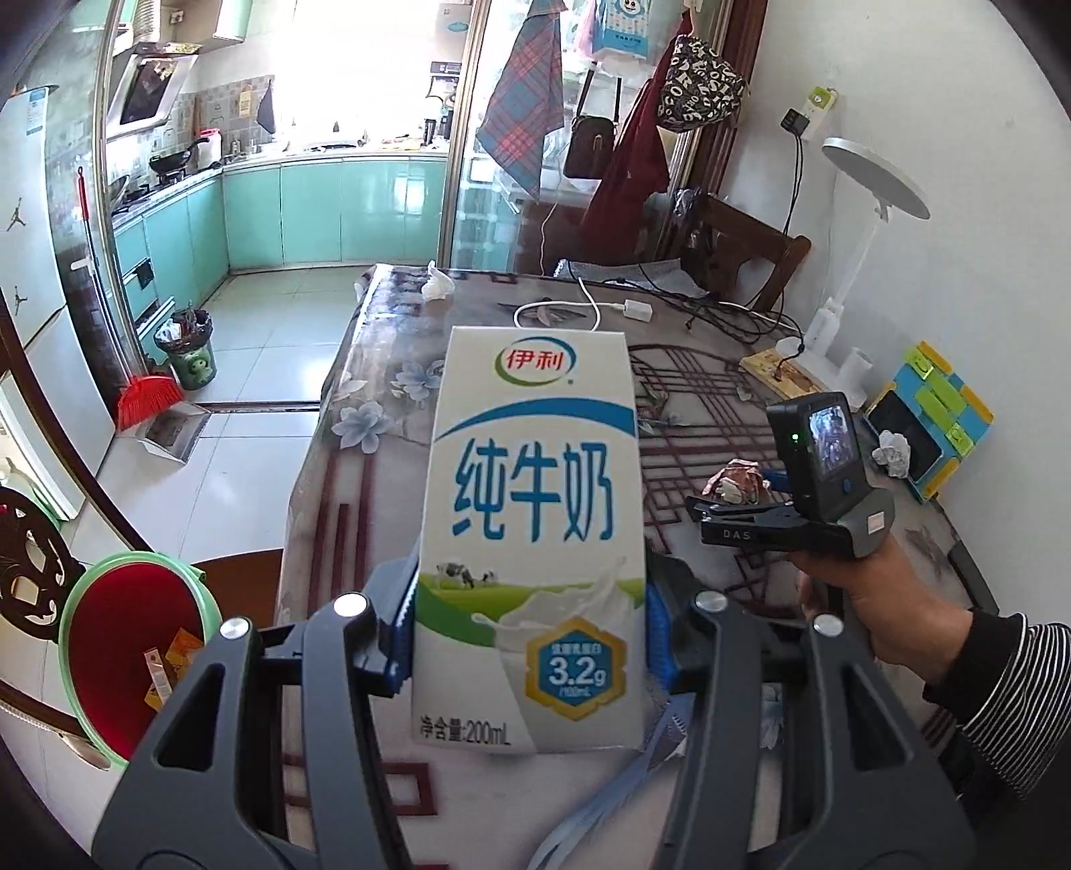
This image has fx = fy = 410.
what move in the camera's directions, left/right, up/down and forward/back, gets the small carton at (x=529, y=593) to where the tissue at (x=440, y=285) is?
left: 13.3cm, up: 23.2cm and forward: 47.8cm
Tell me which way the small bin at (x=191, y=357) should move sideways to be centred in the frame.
right
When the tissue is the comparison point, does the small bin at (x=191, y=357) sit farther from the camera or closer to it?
farther
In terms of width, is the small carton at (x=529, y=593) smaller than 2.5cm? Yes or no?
no
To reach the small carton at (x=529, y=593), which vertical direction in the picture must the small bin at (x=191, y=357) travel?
down
